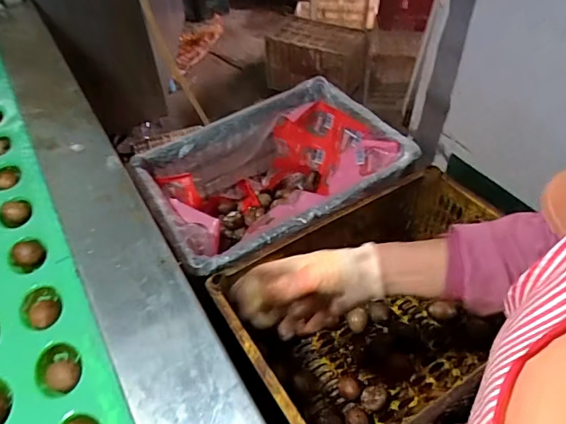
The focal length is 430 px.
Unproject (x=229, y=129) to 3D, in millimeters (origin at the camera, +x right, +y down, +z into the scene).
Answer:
(-106, -161, 859)

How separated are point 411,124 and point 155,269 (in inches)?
53.26

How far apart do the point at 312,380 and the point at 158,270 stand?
1.072ft

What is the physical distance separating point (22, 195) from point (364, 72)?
6.391 feet

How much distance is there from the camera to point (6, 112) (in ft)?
2.854

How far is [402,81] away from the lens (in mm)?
2416

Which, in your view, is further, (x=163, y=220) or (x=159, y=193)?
(x=159, y=193)

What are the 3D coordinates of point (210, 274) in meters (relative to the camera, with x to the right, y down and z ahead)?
(-0.107, 0.093, 0.632)

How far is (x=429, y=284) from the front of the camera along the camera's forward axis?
450 millimetres

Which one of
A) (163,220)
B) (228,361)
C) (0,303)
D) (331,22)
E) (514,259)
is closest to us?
(514,259)

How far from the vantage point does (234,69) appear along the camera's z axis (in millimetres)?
2720

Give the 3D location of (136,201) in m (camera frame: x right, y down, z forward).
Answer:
(-0.223, -0.015, 0.661)

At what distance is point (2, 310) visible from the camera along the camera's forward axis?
22.50 inches

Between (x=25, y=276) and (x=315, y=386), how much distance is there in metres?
0.471

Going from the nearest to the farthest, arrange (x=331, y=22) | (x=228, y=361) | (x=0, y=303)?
(x=228, y=361) → (x=0, y=303) → (x=331, y=22)

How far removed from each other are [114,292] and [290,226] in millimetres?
274

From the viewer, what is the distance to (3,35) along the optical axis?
1092 millimetres

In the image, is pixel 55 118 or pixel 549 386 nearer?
pixel 549 386

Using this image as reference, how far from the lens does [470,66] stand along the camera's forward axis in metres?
1.340

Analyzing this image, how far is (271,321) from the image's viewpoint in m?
0.466

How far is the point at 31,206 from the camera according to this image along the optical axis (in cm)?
69.4

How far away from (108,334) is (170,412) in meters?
0.127

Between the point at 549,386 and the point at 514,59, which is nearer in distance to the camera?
the point at 549,386
